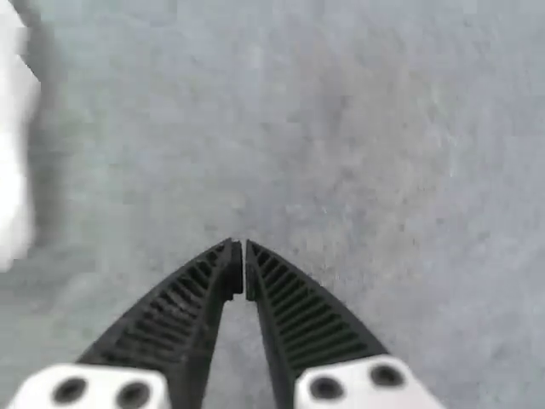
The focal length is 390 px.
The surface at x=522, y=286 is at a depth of 210 millimeters.
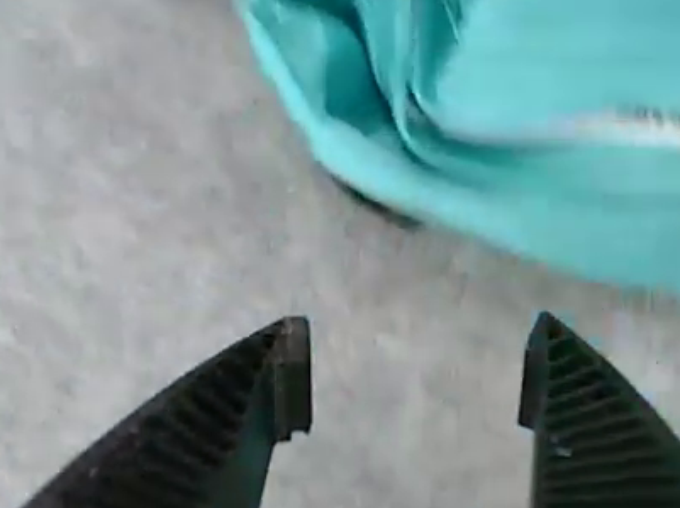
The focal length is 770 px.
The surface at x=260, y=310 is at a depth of 236 millimeters.
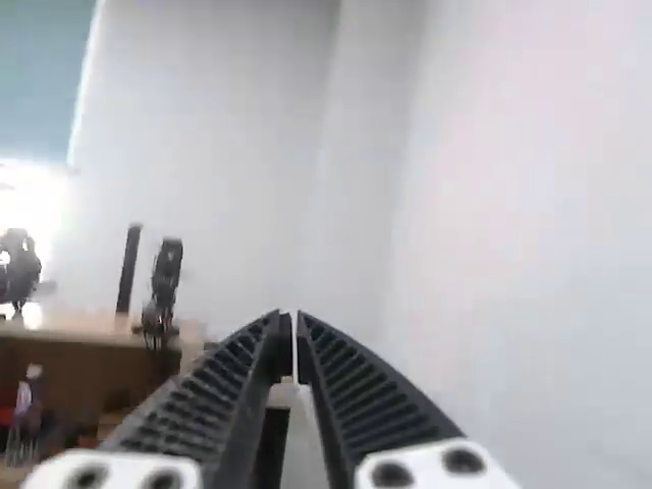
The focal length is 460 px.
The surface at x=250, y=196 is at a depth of 1344 millimeters.
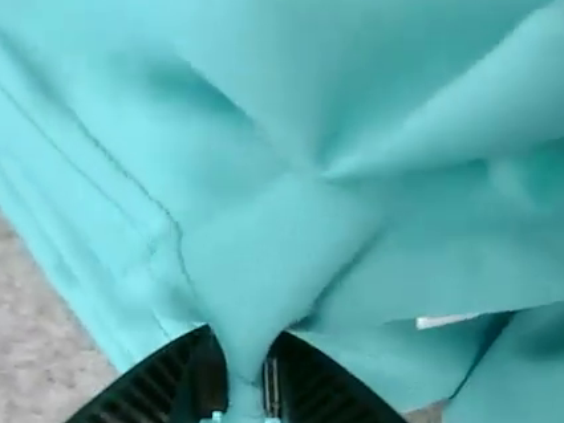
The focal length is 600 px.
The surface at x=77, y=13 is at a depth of 118 millimeters.
